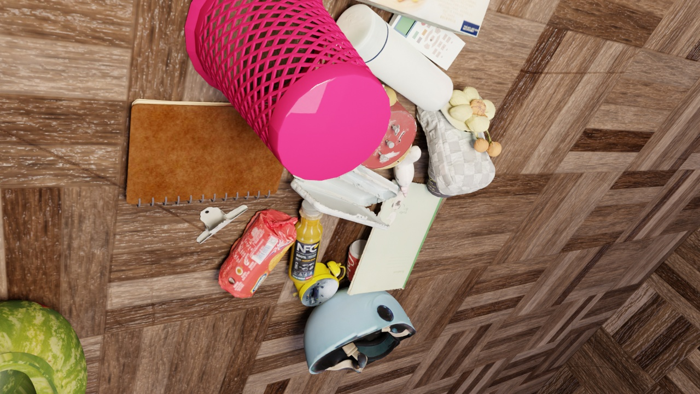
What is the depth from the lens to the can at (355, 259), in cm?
105.4
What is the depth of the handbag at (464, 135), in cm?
84.1
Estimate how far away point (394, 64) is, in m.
0.69
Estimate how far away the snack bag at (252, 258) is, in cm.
86.4
